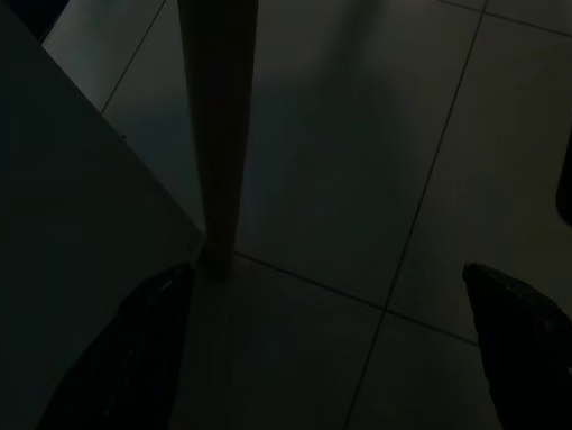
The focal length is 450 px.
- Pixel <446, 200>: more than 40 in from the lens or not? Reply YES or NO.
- NO.
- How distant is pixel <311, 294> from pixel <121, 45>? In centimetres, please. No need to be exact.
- 59 cm.
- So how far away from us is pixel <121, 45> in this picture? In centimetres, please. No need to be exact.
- 86 cm.
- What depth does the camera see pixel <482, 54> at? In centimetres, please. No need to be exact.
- 81 cm.
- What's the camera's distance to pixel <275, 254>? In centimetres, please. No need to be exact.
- 71 cm.
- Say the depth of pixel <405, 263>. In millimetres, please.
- 693 mm.
